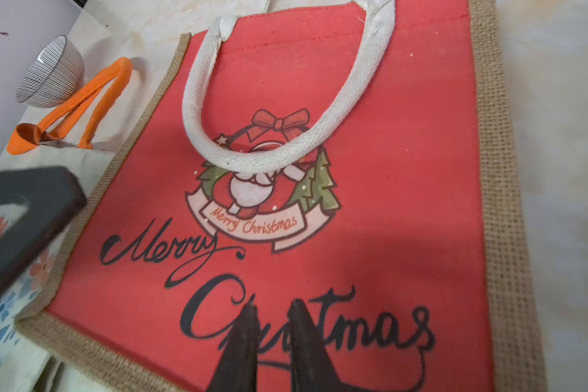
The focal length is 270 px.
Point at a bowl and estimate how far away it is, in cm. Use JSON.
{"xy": [51, 81], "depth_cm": 38.3}
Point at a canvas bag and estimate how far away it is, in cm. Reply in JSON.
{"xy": [373, 223], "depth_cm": 13.8}
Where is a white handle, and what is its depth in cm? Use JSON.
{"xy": [259, 162], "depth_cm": 17.3}
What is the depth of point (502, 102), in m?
0.140
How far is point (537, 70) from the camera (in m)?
0.150
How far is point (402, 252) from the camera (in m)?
0.128
